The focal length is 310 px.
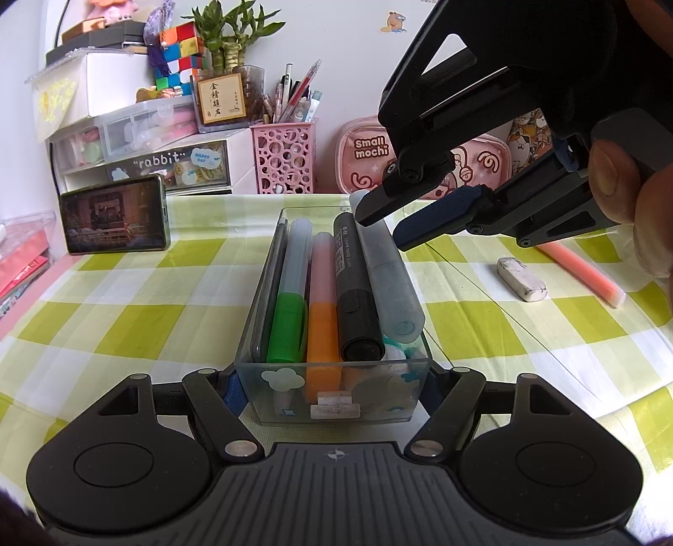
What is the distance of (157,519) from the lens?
0.036 meters

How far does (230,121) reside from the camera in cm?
31.5

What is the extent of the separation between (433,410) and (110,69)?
0.376 meters

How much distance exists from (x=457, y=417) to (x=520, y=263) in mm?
210

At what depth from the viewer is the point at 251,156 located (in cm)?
33.4

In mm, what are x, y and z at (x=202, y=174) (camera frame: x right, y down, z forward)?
(-125, -102, 265)

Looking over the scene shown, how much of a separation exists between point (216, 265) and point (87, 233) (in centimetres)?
18.2

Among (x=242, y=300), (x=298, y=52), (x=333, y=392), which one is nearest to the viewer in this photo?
(x=333, y=392)

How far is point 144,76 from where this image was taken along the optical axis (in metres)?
0.254

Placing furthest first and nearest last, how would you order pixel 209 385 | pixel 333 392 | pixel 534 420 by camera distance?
pixel 333 392
pixel 209 385
pixel 534 420

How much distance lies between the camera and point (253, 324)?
118 mm

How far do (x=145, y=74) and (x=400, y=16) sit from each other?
0.326m

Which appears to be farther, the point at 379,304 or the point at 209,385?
the point at 379,304

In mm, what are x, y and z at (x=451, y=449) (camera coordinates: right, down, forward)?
(25, 37, 59)

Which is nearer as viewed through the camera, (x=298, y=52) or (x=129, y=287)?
(x=129, y=287)

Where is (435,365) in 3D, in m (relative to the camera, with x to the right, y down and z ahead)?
(0.035, 0.029, 0.106)

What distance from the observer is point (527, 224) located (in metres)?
0.126

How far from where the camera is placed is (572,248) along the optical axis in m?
0.273

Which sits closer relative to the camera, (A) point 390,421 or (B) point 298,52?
(A) point 390,421

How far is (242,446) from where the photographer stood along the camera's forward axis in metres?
0.060

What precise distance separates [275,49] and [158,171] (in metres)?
0.222

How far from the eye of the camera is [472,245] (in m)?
0.277

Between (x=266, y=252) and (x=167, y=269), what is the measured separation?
0.296 feet
